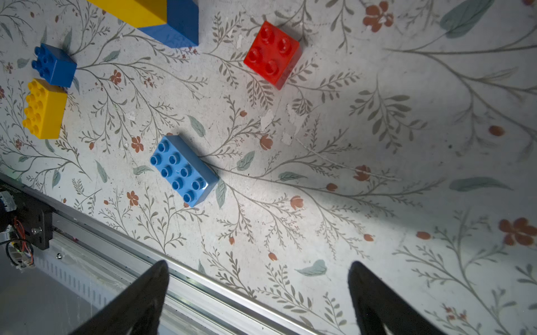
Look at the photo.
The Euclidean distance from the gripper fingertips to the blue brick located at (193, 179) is 109 millimetres.
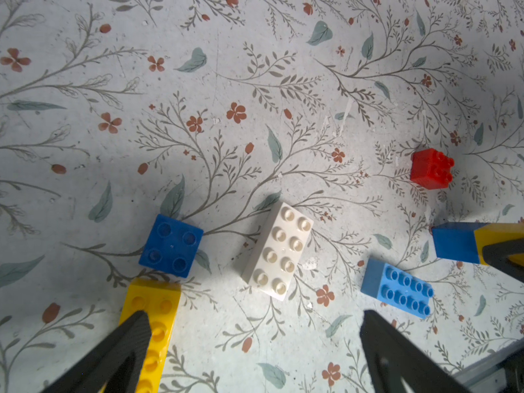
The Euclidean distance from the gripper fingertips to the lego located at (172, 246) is 74 millimetres.
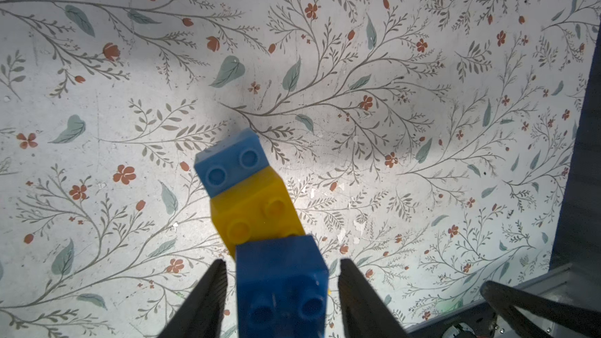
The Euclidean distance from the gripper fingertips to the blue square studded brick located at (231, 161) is 47 millimetres.
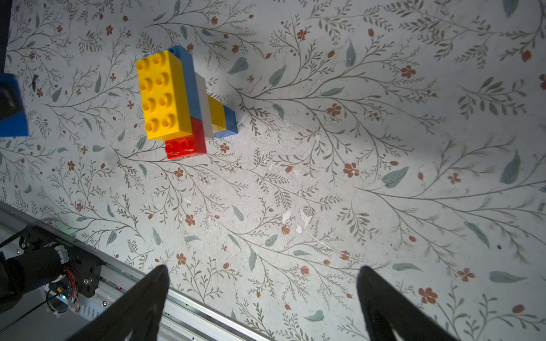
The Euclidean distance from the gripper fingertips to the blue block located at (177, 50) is 186 millimetres.
